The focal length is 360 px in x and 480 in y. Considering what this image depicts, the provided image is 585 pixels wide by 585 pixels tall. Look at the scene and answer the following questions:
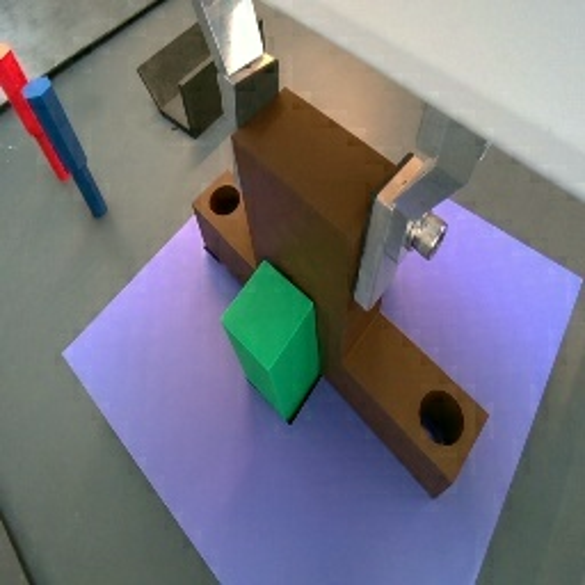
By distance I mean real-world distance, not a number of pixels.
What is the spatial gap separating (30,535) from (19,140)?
0.345 m

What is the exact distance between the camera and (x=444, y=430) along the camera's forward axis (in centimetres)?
18.2

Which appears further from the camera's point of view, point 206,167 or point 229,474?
point 206,167

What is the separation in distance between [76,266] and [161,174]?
0.347ft

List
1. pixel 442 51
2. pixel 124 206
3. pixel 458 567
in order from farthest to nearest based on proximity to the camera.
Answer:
pixel 124 206 > pixel 458 567 > pixel 442 51

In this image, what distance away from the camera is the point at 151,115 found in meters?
0.414

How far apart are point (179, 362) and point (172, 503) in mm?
60

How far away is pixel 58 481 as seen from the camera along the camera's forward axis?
238 millimetres

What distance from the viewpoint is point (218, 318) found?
0.223 meters

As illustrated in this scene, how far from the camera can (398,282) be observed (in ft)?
0.742

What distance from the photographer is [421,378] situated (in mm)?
178

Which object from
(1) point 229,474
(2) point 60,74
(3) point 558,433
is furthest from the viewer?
(2) point 60,74

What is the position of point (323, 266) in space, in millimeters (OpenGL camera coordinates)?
(15, 9, -143)

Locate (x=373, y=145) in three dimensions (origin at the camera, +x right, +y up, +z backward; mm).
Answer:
(89, 114, -362)

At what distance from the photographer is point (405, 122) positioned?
37.4cm

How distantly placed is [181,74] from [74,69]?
0.563ft

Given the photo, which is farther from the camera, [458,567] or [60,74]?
[60,74]

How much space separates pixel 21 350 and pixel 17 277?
65mm

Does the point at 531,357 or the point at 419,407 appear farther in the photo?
the point at 531,357

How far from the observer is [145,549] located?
8.54 inches

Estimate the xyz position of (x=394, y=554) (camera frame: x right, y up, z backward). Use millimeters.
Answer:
(49, -88, -160)

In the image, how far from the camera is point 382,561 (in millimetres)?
159

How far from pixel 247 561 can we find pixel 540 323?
18.9 cm
